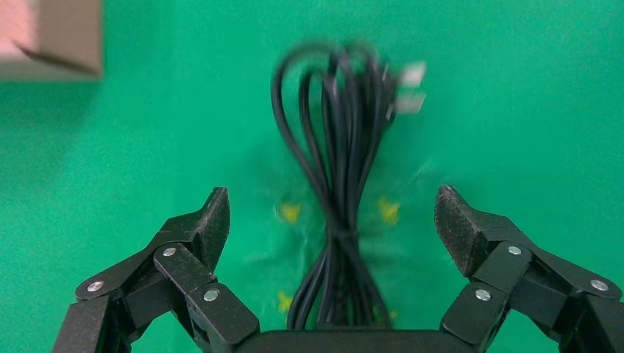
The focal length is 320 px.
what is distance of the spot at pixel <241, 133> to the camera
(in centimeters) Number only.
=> 21.1
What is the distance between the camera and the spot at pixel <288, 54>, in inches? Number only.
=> 7.8
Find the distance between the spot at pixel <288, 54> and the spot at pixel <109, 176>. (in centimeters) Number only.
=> 16.0
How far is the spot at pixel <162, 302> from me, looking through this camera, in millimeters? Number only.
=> 102
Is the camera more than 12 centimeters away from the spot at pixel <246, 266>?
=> Yes.
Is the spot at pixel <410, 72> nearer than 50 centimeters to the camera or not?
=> Yes.
